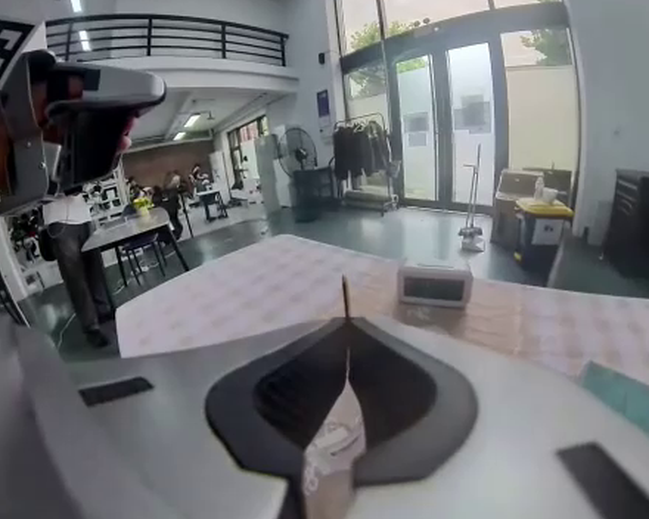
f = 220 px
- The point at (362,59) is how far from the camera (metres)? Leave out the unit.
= 2.7
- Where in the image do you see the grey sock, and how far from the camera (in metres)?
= Not in frame.
